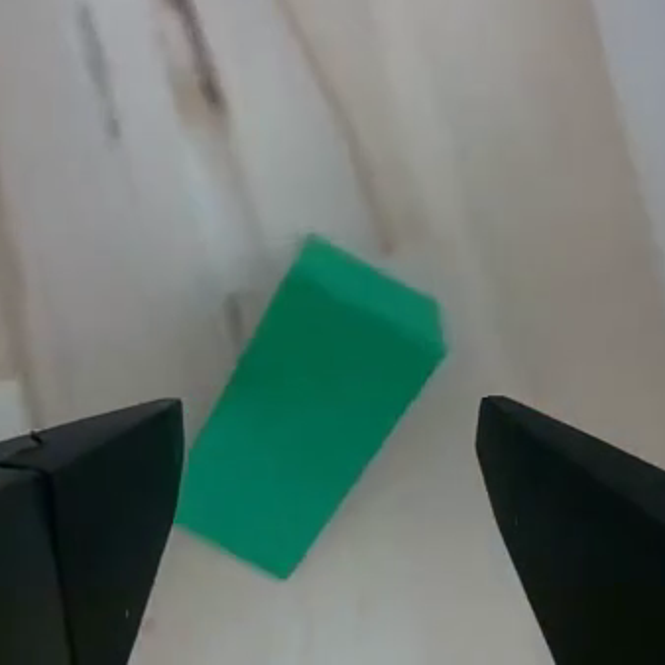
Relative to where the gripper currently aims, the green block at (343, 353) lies 0.002 m to the right and 0.013 m up.
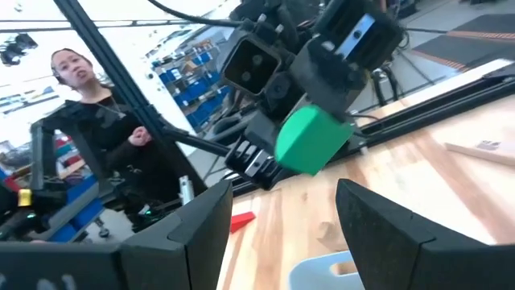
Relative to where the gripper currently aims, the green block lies 0.021 m to the right and 0.007 m up.
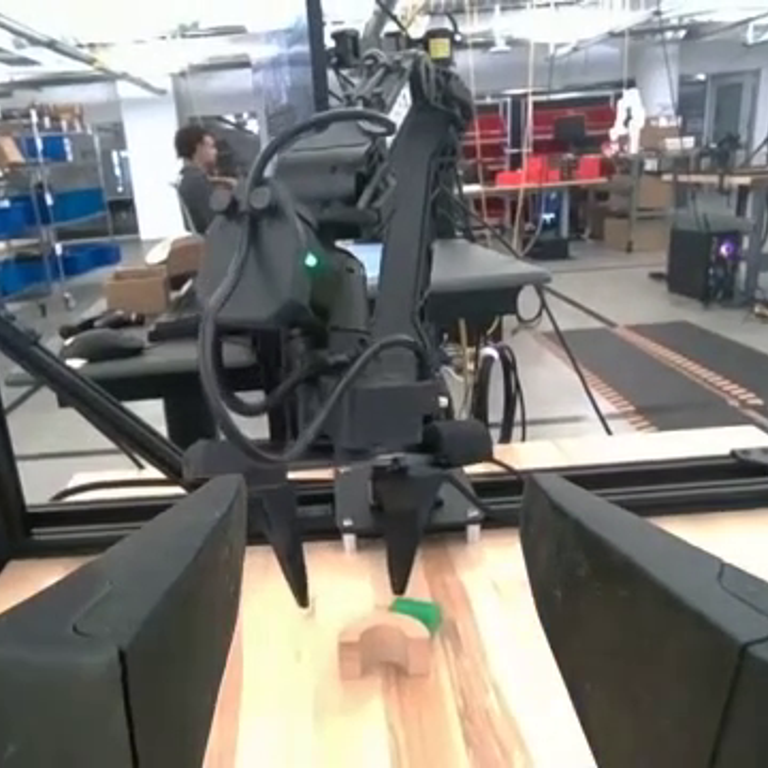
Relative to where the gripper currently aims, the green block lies 0.059 m to the right and 0.260 m down.
